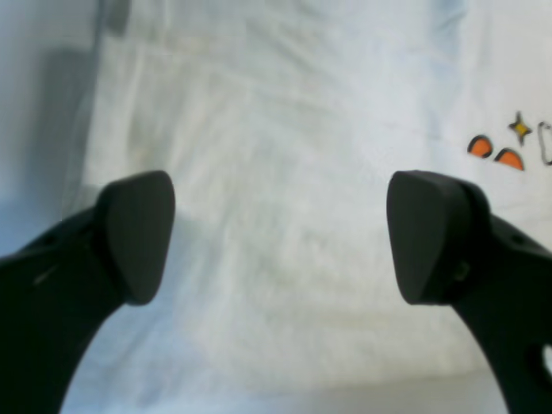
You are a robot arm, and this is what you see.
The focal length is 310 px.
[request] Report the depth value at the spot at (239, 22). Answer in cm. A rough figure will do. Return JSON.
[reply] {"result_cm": 19}
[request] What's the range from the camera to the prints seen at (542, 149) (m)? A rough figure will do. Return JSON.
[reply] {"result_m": 0.28}
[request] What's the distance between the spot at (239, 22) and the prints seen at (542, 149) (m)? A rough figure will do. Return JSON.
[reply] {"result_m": 0.29}
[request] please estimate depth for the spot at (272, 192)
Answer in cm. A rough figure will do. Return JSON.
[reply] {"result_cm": 18}
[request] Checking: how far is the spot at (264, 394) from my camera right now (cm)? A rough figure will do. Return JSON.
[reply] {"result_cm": 16}
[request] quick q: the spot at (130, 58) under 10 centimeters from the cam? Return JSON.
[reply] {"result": false}
